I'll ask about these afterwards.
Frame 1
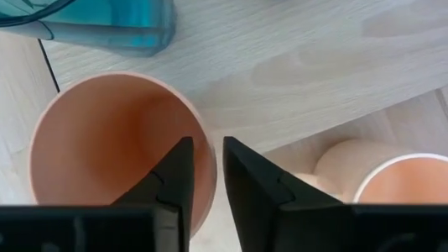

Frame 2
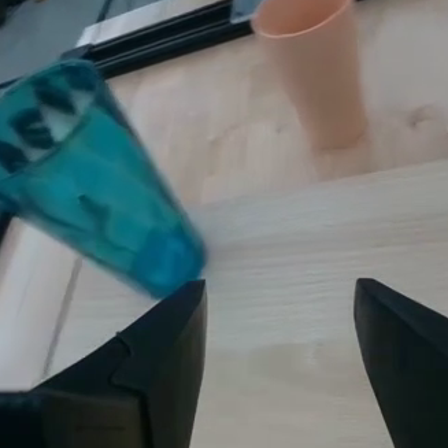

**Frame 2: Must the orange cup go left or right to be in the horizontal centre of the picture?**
Left

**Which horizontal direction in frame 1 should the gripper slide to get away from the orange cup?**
Right

